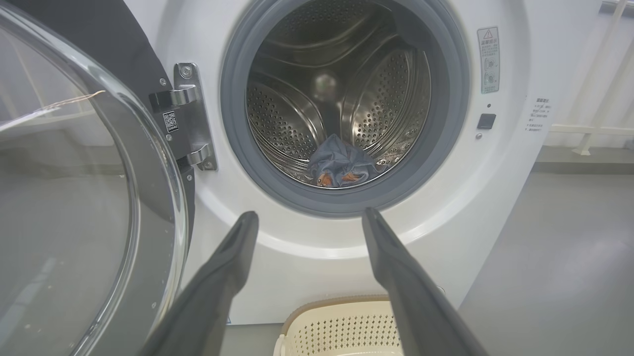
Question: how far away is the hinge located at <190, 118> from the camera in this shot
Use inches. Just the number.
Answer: 12.0

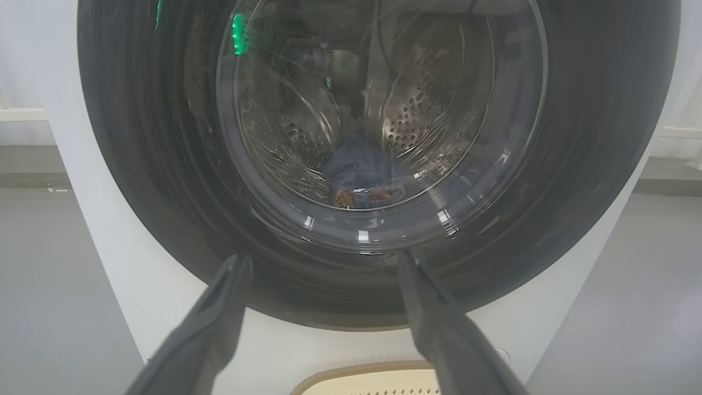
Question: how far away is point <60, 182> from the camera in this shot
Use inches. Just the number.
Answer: 38.7

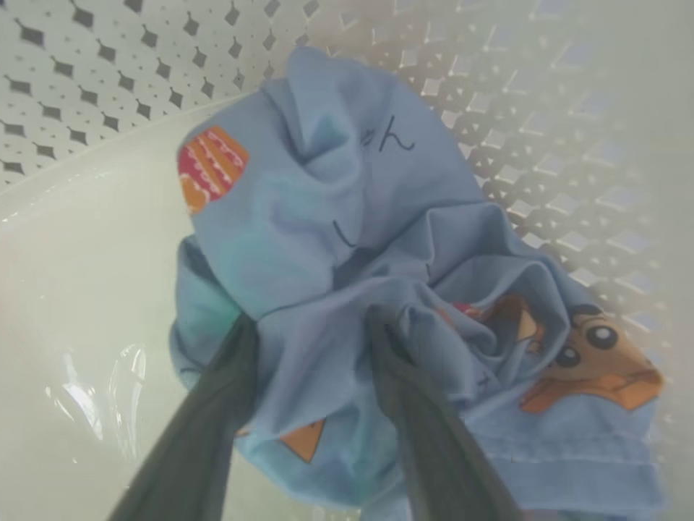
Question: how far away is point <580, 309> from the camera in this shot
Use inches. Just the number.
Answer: 5.2

